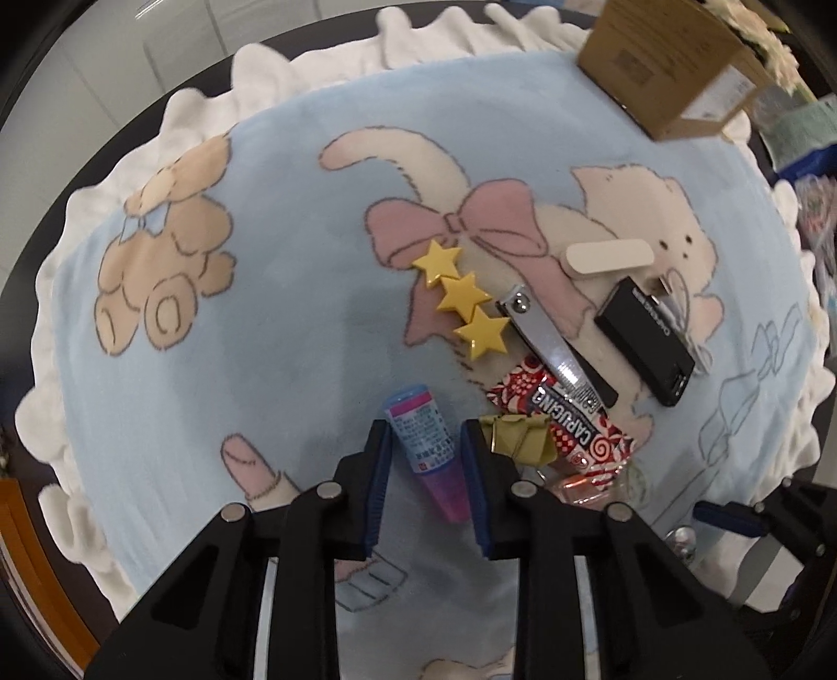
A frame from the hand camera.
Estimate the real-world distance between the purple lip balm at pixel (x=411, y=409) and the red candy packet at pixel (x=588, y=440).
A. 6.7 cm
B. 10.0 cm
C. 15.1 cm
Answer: A
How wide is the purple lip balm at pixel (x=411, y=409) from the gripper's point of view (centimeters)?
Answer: 1.6 cm
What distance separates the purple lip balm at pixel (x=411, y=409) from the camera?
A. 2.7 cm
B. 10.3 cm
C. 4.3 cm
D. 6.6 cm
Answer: B
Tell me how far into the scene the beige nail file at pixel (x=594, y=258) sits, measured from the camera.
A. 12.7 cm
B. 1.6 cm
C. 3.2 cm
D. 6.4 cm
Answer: A
